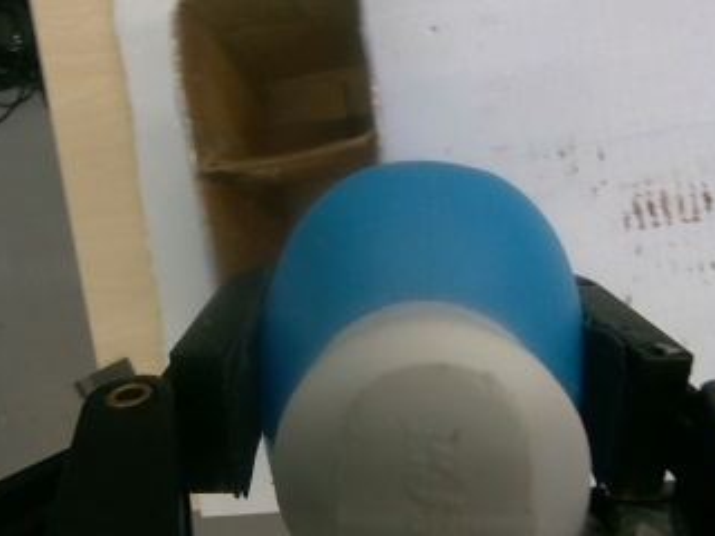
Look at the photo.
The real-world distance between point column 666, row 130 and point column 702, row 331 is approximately 0.171 metres.
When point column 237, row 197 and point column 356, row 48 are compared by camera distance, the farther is point column 356, row 48.
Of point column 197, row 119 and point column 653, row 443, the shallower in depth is point column 653, row 443.
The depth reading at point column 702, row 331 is 0.407 metres.
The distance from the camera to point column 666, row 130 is 0.395 metres.
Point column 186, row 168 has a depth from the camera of 0.427 metres.
